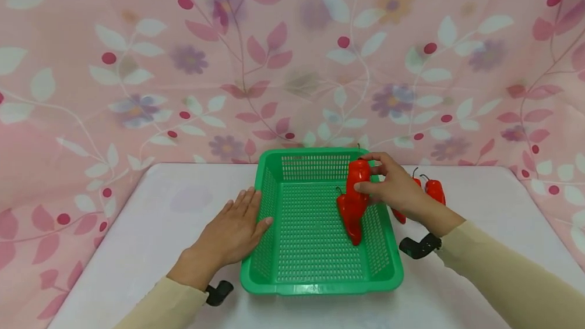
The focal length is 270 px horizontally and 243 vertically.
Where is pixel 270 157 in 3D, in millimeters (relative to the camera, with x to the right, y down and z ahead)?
(-51, -19, 662)

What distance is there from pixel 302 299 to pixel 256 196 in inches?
9.04

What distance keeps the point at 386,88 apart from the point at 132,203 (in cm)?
66.4

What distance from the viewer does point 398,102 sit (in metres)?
0.59

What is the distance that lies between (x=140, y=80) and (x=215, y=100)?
0.15 meters

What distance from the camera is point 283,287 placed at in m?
0.45

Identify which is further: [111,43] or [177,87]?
[177,87]

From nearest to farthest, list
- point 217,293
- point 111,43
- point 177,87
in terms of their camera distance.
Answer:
point 217,293, point 111,43, point 177,87

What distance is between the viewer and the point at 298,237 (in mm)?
606

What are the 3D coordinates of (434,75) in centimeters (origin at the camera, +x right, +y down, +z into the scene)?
(29.4, -20.4, 53.1)

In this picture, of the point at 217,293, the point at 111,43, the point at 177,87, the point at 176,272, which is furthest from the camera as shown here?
the point at 177,87

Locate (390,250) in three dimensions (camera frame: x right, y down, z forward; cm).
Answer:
(16.9, 16.3, 46.7)

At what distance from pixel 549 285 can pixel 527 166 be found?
47.7 centimetres

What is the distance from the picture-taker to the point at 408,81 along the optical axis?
0.55 meters

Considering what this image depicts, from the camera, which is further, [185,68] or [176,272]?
[185,68]

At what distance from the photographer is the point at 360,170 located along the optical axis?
50.4 cm

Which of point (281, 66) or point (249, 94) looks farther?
point (249, 94)

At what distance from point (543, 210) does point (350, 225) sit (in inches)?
18.35

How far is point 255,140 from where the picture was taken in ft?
2.34

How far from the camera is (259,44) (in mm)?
505

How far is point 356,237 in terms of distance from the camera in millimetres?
581

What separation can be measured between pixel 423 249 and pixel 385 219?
0.11 metres

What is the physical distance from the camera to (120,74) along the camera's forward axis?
21.75 inches
